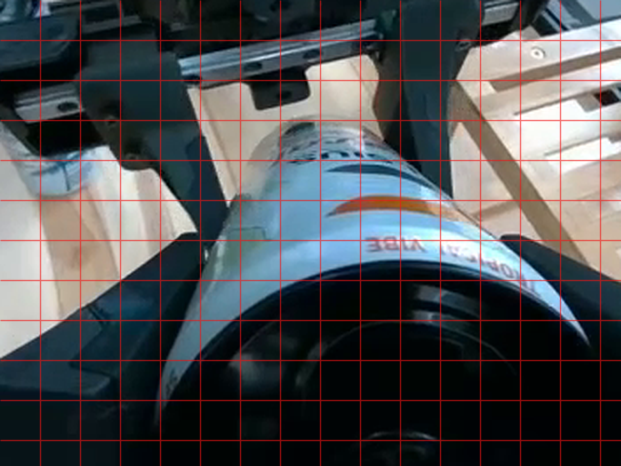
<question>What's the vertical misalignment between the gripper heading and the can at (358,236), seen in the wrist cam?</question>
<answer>Up: 2.3 centimeters</answer>
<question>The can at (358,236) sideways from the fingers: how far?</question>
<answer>Left: 0.6 centimeters</answer>
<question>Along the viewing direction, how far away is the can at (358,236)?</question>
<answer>7.0 centimeters</answer>
